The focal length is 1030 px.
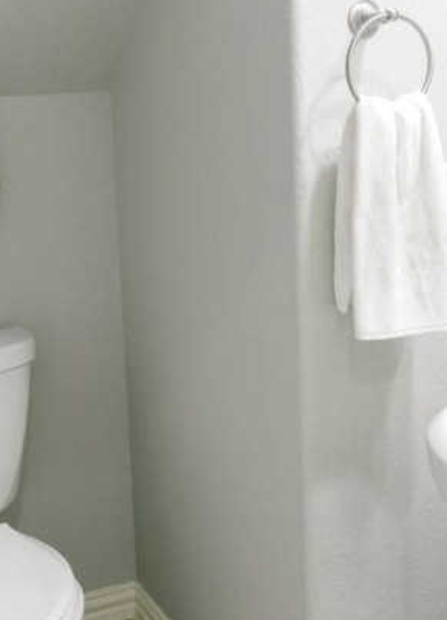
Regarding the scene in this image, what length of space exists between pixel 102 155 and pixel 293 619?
1.14m

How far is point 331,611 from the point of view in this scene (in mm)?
1722

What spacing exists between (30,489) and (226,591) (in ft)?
2.06

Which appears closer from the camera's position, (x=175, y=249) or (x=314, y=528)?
(x=314, y=528)

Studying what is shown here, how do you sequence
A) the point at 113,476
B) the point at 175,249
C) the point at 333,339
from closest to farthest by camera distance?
the point at 333,339
the point at 175,249
the point at 113,476

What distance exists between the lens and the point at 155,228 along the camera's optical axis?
2168 mm

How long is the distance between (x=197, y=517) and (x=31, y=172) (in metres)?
0.84

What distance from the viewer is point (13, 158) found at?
2.28m

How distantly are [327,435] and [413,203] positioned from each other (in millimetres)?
396

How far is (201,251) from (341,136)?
1.50 feet

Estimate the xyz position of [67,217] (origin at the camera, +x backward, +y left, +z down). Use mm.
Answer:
(-2359, 357, -212)

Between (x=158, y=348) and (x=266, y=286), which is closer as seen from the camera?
(x=266, y=286)

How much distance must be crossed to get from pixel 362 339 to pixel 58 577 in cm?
72

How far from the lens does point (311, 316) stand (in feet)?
5.31

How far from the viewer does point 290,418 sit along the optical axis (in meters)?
1.68

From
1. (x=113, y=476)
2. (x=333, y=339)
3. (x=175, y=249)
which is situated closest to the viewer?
(x=333, y=339)

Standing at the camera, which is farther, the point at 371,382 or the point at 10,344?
the point at 10,344

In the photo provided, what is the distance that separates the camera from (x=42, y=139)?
230 centimetres

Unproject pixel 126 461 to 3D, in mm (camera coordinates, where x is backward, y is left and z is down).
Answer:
(-2531, 239, 371)

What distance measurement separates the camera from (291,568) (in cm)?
174

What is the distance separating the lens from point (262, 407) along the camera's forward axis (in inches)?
69.9

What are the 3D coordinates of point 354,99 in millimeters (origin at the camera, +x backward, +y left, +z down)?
(-1572, -200, -321)

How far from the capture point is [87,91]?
2329 mm
